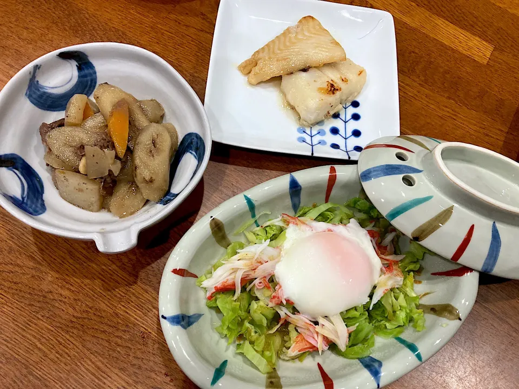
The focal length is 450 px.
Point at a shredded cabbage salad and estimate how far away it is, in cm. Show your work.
Location: (279, 316)
Edges: (206, 303), (412, 279)
Span in pixels = sqrt((412 - 206)**2 + (303 - 279)**2) = 207 px
Real span ~ 15.1 cm
Distance = focal length * real span / span in pixels = 450 * 15.1 / 207 = 32.8 cm
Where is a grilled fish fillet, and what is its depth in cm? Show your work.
Location: (293, 52)
Edges: (240, 71), (333, 38)
Span in pixels = sqrt((333 - 240)**2 + (71 - 38)**2) = 99 px
Real span ~ 9.8 cm
Distance = focal length * real span / span in pixels = 450 * 9.8 / 99 = 44.5 cm
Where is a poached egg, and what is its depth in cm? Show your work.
Location: (326, 266)
Edges: (275, 266), (380, 267)
Span in pixels = sqrt((380 - 275)**2 + (267 - 266)**2) = 105 px
Real span ~ 7.5 cm
Distance = focal length * real span / span in pixels = 450 * 7.5 / 105 = 32.1 cm
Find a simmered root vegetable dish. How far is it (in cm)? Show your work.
Location: (111, 151)
Edges: (42, 142), (172, 158)
Span in pixels = sqrt((172 - 42)**2 + (158 - 142)**2) = 131 px
Real span ~ 10.1 cm
Distance = focal length * real span / span in pixels = 450 * 10.1 / 131 = 34.7 cm
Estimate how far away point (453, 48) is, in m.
0.484
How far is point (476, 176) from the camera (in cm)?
30.2
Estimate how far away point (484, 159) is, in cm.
29.8
